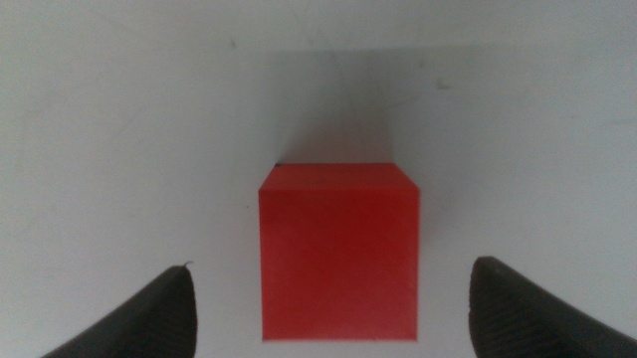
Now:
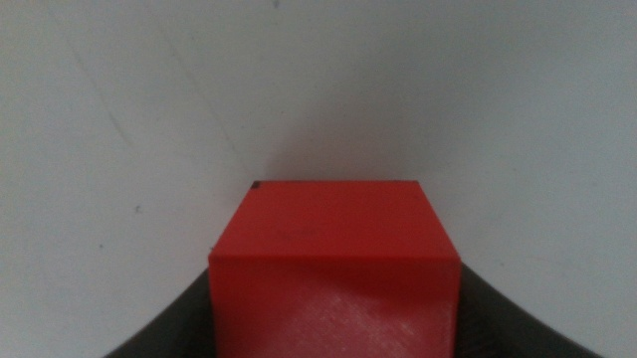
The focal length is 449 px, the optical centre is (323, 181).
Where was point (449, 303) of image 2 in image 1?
on the gripper
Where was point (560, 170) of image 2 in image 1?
out of view
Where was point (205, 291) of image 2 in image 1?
on the gripper
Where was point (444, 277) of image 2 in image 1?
on the gripper
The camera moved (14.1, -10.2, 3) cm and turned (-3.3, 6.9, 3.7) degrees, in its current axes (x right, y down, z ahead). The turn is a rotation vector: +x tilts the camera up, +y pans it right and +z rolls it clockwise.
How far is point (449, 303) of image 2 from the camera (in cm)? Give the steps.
In image 1: it moves with the camera, so can't triangulate
Depth by eye ≈ 9.5 cm
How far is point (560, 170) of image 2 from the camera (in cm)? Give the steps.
In image 1: out of view, so can't triangulate
Depth by eye ≈ 15.2 cm
